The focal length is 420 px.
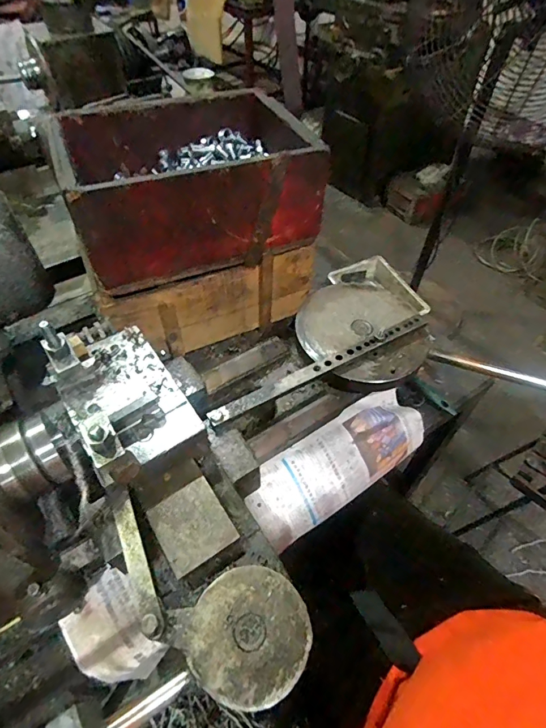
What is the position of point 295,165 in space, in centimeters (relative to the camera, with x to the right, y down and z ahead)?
(3.3, -28.4, 59.3)

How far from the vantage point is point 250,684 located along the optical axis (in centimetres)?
32.7

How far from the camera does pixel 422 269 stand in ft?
6.152

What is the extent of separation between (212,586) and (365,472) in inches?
12.13

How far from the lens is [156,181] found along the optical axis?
1.635ft

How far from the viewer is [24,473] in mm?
358

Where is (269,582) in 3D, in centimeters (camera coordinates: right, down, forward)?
(-0.3, 19.4, 36.9)

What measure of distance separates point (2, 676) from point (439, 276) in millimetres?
2027

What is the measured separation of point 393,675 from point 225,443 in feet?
0.982

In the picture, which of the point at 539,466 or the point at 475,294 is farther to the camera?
the point at 475,294

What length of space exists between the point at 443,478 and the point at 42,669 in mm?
1229

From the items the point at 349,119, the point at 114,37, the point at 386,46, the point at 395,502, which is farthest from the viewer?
the point at 349,119

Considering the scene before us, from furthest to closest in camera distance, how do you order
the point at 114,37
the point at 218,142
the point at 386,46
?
1. the point at 386,46
2. the point at 114,37
3. the point at 218,142

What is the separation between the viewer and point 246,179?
1.786 ft

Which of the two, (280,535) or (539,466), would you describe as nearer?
(280,535)

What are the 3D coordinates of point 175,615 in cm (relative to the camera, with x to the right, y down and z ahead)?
(-8.4, 21.7, 35.8)

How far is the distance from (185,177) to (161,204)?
0.045 m

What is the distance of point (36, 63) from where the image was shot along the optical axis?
99.5 cm

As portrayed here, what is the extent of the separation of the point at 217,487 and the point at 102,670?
272 mm

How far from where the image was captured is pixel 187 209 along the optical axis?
0.542 metres

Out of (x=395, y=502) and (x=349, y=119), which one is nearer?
(x=395, y=502)

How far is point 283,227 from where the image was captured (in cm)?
64.1

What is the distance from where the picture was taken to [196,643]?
1.129 feet
